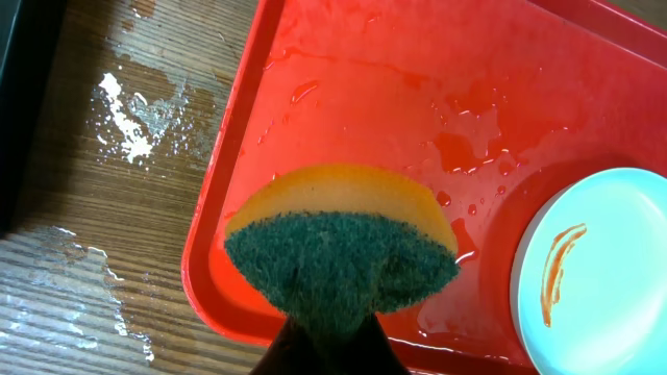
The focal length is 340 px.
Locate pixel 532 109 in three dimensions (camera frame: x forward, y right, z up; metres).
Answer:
(0.259, 0.153, 0.061)

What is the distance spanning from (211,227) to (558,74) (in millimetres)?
282

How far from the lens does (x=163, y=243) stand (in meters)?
0.210

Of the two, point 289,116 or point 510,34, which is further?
point 510,34

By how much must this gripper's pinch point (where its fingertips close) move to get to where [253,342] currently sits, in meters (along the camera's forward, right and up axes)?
(0.114, -0.049, -0.062)

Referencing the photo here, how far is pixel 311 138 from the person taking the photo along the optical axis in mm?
226

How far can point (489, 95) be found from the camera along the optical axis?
0.251 metres

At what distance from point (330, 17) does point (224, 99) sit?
3.53 inches

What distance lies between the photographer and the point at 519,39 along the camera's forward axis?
255 mm

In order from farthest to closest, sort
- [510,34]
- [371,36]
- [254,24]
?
[510,34] > [371,36] > [254,24]

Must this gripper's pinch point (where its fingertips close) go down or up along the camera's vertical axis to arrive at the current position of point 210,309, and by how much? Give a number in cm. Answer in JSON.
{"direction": "down", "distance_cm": 4.1}

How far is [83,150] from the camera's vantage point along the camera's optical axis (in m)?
0.199

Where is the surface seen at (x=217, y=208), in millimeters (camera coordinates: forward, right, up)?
(211, -73, -13)

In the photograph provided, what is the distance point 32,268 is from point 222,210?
0.112 meters

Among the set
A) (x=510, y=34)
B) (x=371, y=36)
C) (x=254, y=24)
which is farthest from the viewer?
(x=510, y=34)

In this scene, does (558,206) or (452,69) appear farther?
(558,206)

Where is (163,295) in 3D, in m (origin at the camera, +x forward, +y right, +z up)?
(0.212, -0.107, -0.067)

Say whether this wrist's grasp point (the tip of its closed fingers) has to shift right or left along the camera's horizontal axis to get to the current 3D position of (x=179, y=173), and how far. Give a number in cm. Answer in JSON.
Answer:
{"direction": "left", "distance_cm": 9.5}

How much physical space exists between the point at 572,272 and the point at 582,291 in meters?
0.019

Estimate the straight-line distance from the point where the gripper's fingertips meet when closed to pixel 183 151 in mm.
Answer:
158

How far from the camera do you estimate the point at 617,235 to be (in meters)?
0.280

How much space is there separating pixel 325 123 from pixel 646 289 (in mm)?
312

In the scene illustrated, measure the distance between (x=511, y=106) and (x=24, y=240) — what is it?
1.094ft

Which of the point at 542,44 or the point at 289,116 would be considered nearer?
the point at 289,116

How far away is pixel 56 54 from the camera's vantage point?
19.4 centimetres

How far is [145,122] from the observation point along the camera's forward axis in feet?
0.674

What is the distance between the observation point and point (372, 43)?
23.2cm
